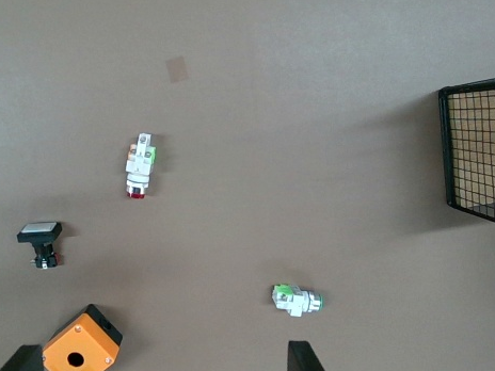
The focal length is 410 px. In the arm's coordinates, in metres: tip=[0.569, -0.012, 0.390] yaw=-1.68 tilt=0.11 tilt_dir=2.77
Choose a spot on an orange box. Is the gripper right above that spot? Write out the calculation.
Orange box: at (82, 349)
Spot straight below the gripper: (195, 185)
Offset right in the image ≈ -0.145 m
Offset up in the image ≈ -0.198 m
Image right, in the arm's axes = (cos(yaw), sin(yaw)) = (cos(-1.68), sin(-1.68)) = (-0.109, -0.994)
Image up, in the arm's axes = (-sin(yaw), cos(yaw)) = (0.994, -0.109)
Move = offset right × image right + offset up × image up = -0.145 × (-0.109, -0.994) + (-0.198) × (0.994, -0.109) = (-0.181, 0.166) m
Target = tip + move = (0.569, -0.012) + (-0.181, 0.166) = (0.388, 0.154) m
Distance to move = √((-0.181)² + 0.166²) = 0.246 m
Lined up (within 0.02 m)? 0.246 ≥ 0.02, so no
